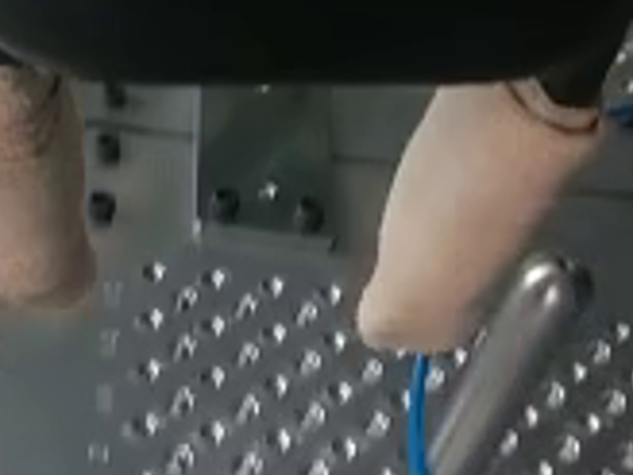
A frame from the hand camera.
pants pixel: Not in frame.
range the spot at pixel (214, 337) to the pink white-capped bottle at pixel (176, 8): No pink white-capped bottle visible.
proximity winner the metal post at pixel (480, 407) vs the spot at pixel (110, 337): The metal post at pixel (480, 407).
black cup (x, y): Not visible.
